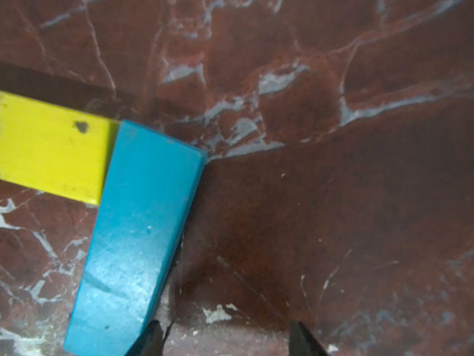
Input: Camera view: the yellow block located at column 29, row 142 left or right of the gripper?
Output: It's left for the yellow block located at column 29, row 142.
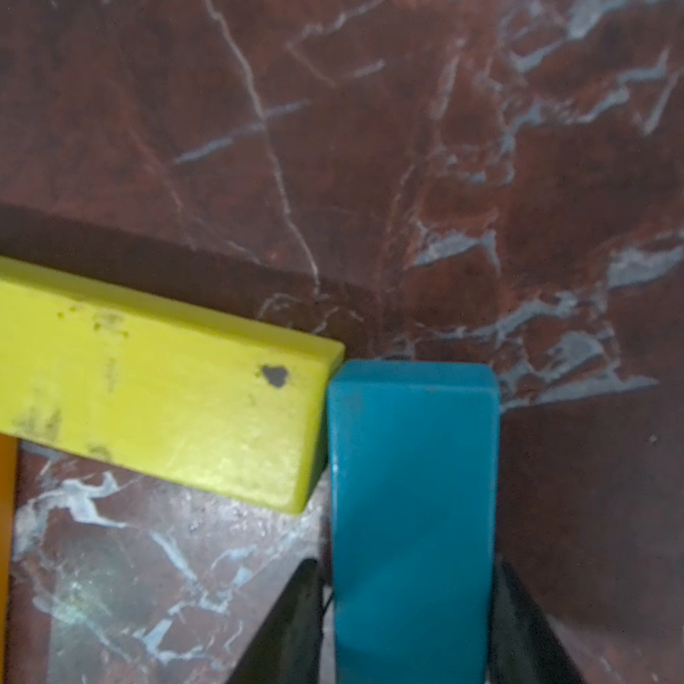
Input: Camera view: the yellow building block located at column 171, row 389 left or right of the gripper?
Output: It's left for the yellow building block located at column 171, row 389.
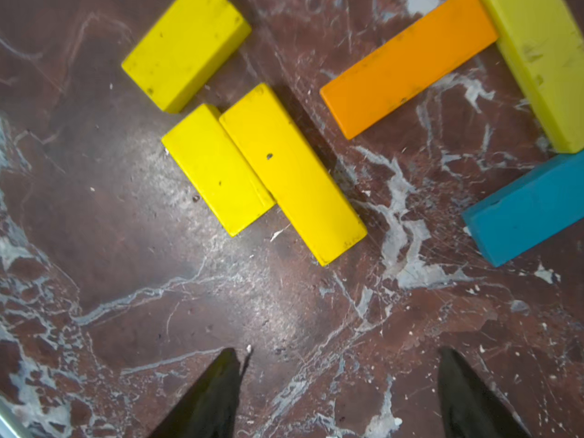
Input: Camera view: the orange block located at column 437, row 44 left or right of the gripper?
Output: It's right for the orange block located at column 437, row 44.
